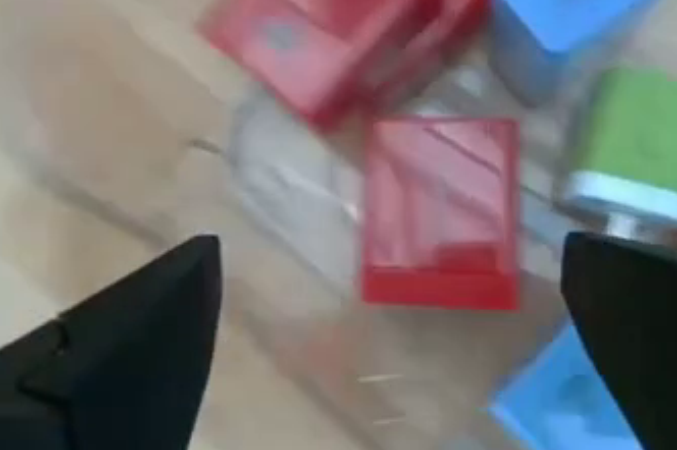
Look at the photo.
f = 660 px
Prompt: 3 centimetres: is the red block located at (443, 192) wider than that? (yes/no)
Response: Yes

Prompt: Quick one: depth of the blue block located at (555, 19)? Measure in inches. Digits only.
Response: 6.6

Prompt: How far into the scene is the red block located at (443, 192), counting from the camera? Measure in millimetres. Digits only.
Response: 188

